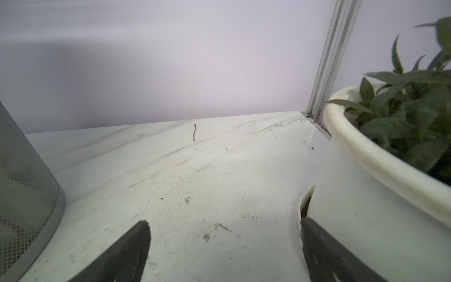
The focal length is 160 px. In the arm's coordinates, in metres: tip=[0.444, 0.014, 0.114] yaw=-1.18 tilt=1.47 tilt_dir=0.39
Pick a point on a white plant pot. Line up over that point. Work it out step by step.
White plant pot: pixel (379, 205)
Where the gripper would land: below the picture
Offset right in the picture ≈ 0.087 m
Offset up in the picture ≈ 0.000 m
Picture right, in the arm's axes = (cos(yaw), sin(yaw)) = (cos(-1.18), sin(-1.18)) = (0.381, -0.925)
Picture up, in the arm's axes = (-sin(yaw), cos(yaw)) = (0.925, 0.381)
Move = offset right * picture right + offset up * picture up = 0.087 * (0.381, -0.925) + 0.000 * (0.925, 0.381) = (0.033, -0.080) m
Target = tip + move = (0.444, 0.014) + (0.033, -0.080) = (0.477, -0.066) m
Distance to move = sqrt(0.033^2 + (-0.080)^2) = 0.087 m
Lined up already (within 0.02 m)? 0.087 >= 0.02, so no
